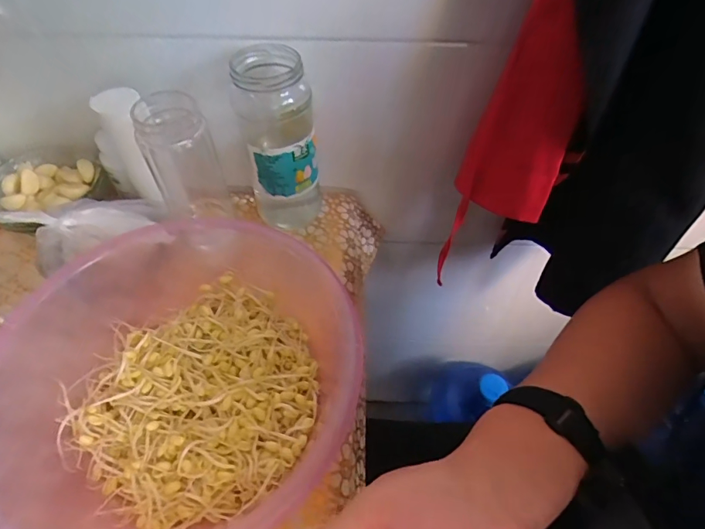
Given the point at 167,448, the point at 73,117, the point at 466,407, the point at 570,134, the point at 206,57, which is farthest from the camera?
the point at 466,407

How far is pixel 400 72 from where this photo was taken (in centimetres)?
50.5

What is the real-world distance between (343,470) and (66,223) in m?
0.342

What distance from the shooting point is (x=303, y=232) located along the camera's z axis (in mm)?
530

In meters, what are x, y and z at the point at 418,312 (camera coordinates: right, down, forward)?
(0.122, 0.089, 0.819)

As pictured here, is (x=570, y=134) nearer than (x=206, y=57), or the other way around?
(x=570, y=134)

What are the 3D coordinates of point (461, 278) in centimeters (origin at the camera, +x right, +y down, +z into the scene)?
(18.1, 2.2, 73.4)

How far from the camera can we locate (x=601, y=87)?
359 millimetres

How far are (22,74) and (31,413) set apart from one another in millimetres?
353

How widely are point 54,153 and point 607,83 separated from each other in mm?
587

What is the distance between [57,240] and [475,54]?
1.495 feet

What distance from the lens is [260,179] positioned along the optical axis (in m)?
0.469

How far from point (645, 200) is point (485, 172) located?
0.153 m

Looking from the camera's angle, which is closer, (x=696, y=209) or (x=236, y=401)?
(x=236, y=401)

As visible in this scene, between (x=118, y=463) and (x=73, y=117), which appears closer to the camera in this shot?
(x=118, y=463)

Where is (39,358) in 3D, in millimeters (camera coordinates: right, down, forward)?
(-312, 94, 442)

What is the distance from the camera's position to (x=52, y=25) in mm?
442

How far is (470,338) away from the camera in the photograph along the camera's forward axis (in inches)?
34.79

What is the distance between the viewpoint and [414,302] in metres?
0.791

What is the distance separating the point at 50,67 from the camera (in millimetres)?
468

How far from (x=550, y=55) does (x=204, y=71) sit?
324 millimetres

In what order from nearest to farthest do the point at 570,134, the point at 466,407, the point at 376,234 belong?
the point at 570,134 < the point at 376,234 < the point at 466,407

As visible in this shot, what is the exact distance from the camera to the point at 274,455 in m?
0.348
